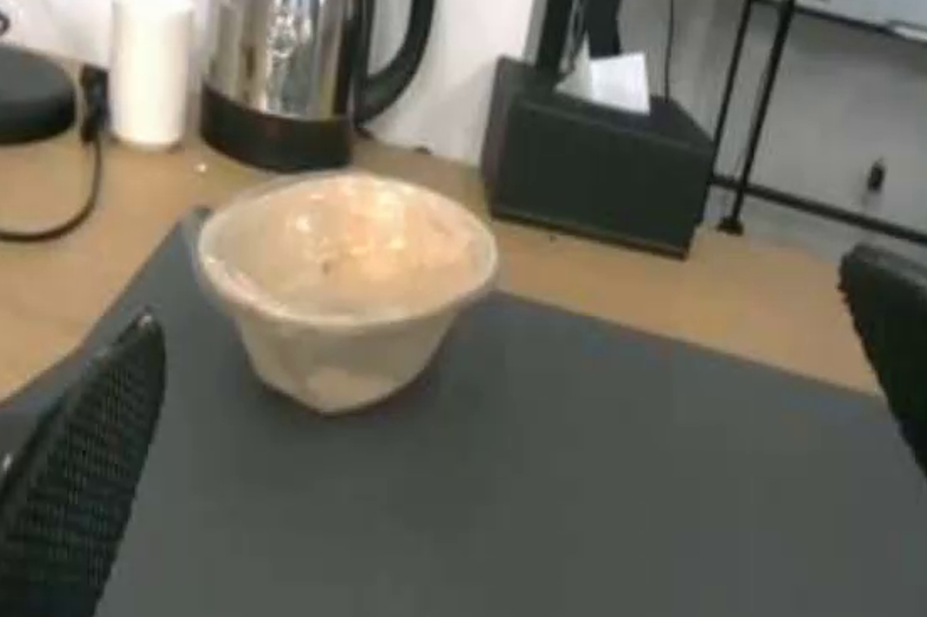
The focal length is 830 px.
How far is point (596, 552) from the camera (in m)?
0.434
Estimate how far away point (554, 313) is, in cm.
64.9
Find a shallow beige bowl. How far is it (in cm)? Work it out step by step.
Pixel: (344, 274)
Opposite edges: (300, 178), (416, 373)
Span in pixels = √((416 - 300)² + (373 - 178)²) = 227 px
Physical span ≈ 13.8 cm
Distance = focal length · physical span / span in pixels = 830 · 13.8 / 227 = 50.5 cm
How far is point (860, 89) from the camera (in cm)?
283.8
